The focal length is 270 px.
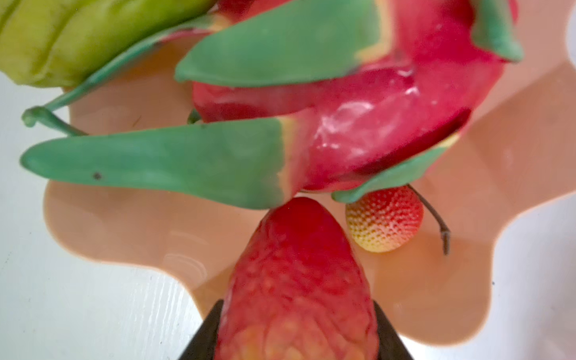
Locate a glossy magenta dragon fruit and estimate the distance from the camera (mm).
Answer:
(370, 92), 71 mm

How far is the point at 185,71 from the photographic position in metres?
0.079

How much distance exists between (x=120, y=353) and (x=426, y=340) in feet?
0.657

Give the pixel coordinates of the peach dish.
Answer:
[535,174]

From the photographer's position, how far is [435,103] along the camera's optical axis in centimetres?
7.3

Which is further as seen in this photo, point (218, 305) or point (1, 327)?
point (1, 327)

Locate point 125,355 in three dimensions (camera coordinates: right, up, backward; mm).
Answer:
(-113, -115, -197)

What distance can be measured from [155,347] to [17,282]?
101 mm

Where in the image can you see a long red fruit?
(294, 310)

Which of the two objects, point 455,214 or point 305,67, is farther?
point 455,214

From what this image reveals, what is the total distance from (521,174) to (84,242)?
20.3 centimetres

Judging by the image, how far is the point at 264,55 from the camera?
70mm

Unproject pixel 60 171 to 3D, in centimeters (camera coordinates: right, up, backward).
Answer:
(-7.5, 0.3, -9.1)

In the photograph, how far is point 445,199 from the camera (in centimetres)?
14.3

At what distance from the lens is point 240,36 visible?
0.072 metres

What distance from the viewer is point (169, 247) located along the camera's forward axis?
136 mm

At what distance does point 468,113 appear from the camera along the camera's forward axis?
0.258ft

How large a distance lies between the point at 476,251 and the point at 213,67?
143mm

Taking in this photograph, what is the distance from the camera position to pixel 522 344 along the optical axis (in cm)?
19.5

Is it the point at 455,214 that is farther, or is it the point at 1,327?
the point at 1,327

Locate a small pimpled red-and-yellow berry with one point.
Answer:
(384, 218)
